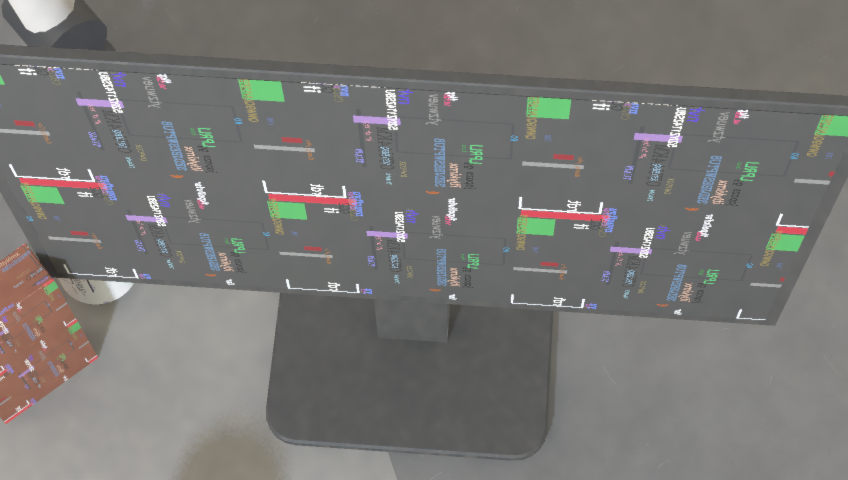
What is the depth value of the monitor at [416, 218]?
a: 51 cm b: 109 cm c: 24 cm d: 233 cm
b
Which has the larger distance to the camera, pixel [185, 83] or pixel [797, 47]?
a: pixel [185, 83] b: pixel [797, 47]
b
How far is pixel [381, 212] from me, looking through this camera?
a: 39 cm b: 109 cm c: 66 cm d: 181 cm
b
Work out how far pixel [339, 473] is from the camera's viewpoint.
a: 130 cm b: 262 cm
a
